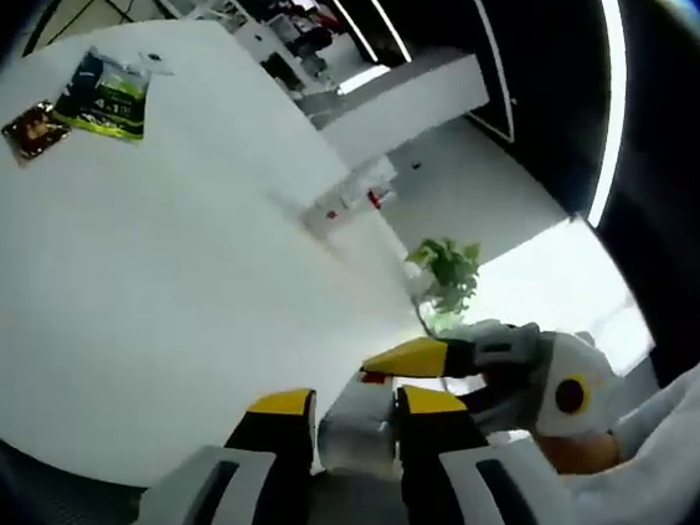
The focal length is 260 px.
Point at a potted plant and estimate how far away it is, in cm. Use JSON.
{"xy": [452, 266], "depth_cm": 113.6}
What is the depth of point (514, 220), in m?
2.54
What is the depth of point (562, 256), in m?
2.13
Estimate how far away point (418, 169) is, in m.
3.43
